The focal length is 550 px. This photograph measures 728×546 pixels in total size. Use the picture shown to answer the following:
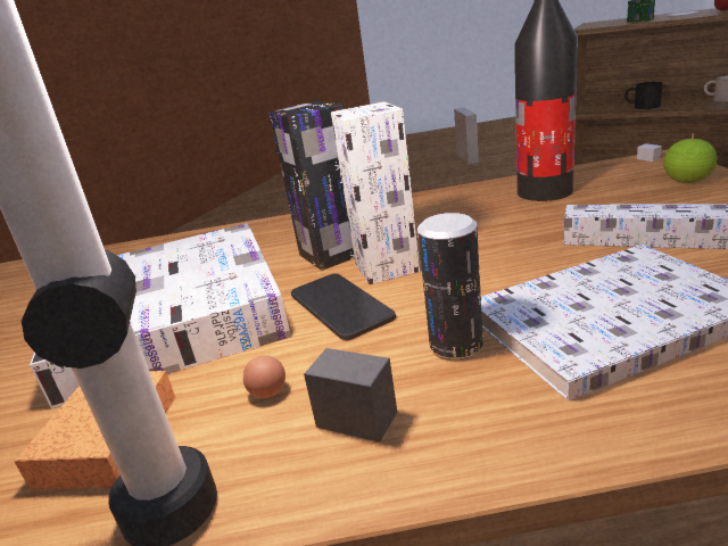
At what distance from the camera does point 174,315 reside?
1.884 feet

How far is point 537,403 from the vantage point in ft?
1.51

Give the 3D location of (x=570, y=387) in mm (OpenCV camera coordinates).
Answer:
(170, 94, 452)

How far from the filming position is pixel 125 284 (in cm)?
33.7

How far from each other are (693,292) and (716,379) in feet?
0.37

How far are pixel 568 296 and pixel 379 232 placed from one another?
23.0cm

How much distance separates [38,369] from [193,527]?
0.26m

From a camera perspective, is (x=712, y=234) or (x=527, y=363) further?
(x=712, y=234)

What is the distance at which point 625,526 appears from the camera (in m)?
1.24

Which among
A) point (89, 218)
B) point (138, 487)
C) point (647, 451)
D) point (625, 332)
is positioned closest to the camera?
point (89, 218)

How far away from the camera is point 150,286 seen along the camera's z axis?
0.65m

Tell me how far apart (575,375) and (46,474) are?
438 millimetres

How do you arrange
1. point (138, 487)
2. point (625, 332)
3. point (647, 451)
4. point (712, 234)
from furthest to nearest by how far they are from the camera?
point (712, 234) → point (625, 332) → point (647, 451) → point (138, 487)

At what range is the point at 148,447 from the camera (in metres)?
0.36

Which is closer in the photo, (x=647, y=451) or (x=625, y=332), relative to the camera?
(x=647, y=451)

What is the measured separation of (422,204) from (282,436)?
557 mm

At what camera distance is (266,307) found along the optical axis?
58.5cm

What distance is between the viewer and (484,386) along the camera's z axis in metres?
0.49

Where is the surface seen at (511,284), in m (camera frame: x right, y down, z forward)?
(0.173, 0.014, 0.645)

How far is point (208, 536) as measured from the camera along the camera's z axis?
0.39 metres

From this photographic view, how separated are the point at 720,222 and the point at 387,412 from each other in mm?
469

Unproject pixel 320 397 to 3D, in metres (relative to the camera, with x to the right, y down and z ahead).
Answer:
(-0.036, 0.102, 0.451)

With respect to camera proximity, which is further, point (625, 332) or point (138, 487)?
point (625, 332)
